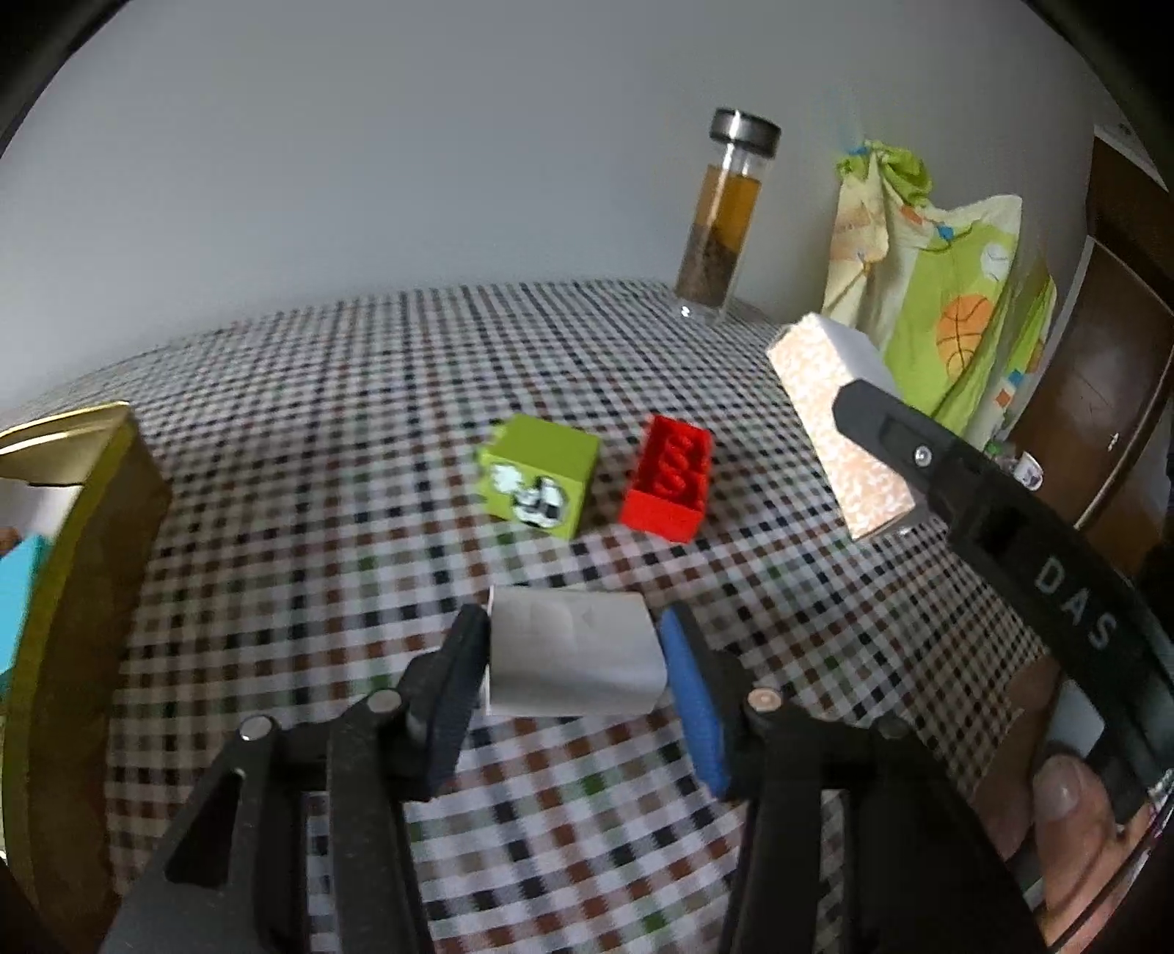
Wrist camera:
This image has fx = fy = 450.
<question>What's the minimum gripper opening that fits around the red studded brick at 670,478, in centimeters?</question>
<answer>3.2 centimeters</answer>
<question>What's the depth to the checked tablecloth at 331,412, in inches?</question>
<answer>8.5 inches</answer>
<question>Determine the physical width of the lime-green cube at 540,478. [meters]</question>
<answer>0.044 meters</answer>
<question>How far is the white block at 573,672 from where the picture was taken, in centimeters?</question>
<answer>10.7 centimeters</answer>
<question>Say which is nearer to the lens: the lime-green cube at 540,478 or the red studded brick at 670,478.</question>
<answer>the lime-green cube</answer>
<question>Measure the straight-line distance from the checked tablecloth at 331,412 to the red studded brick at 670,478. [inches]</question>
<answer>7.1 inches</answer>
